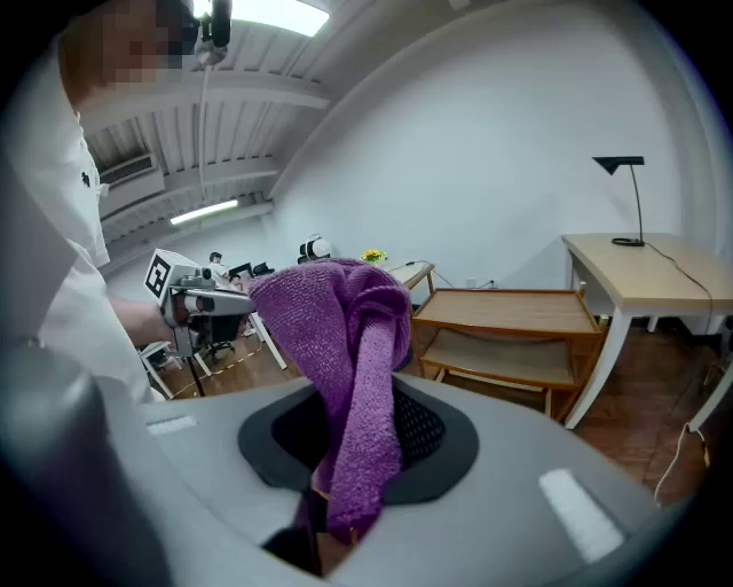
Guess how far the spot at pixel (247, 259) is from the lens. 3.58 metres
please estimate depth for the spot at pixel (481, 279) 1.29 metres
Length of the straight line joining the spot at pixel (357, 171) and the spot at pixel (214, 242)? 3.58 metres
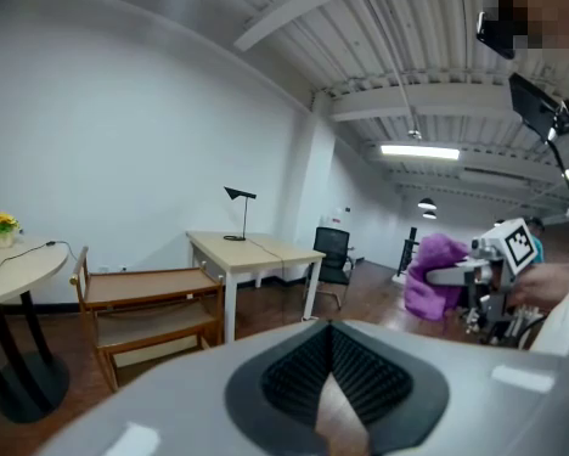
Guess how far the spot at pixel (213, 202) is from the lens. 1.75 metres
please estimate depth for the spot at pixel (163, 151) 1.37 metres
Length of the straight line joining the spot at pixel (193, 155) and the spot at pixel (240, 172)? 0.49 metres
